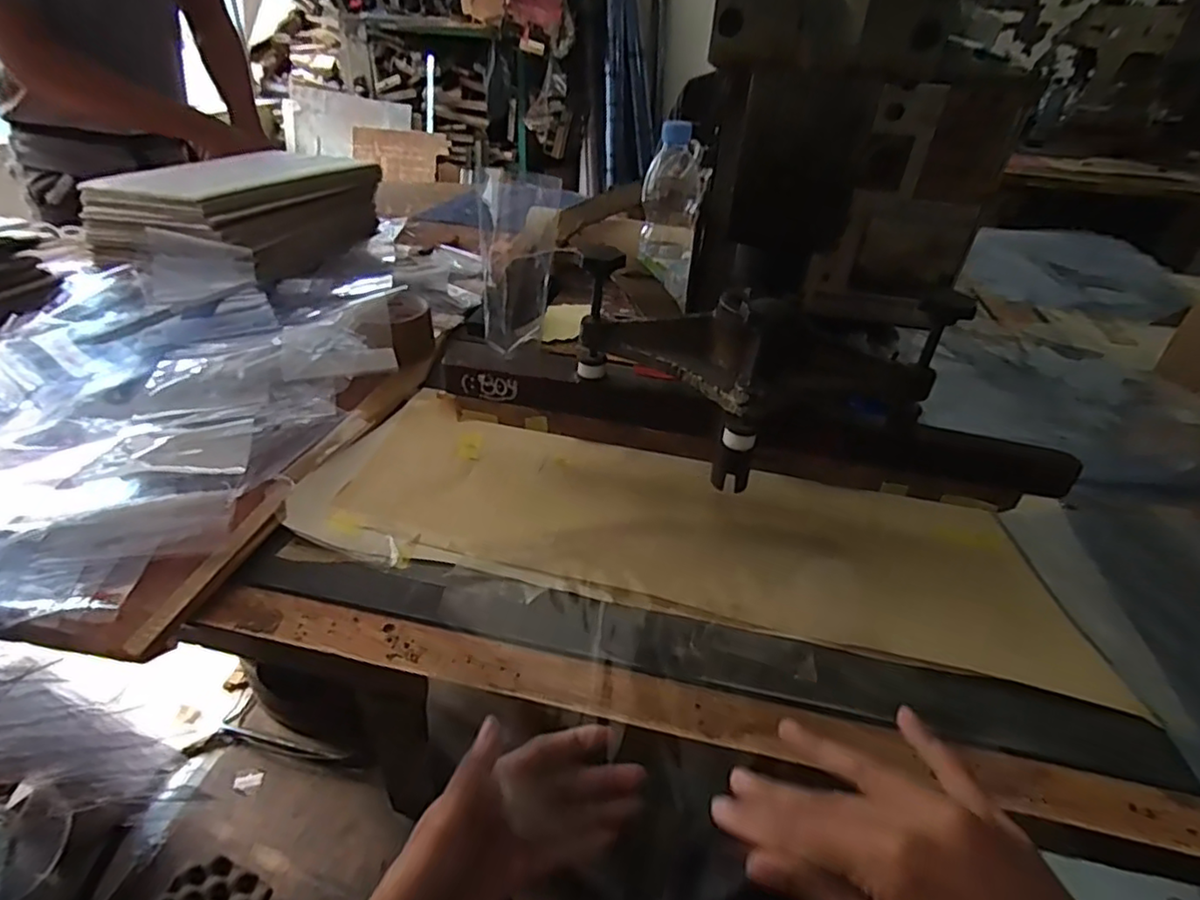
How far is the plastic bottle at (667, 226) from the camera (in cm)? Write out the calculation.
Endpoints: (688, 122), (662, 286)
True span: about 19.7 cm
Span in pixels = sqrt((688 - 662)^2 + (286 - 122)^2) = 166 px
Focal length: about 610 px
Depth = focal length * true span / span in pixels = 610 * 19.7 / 166 = 72.4 cm
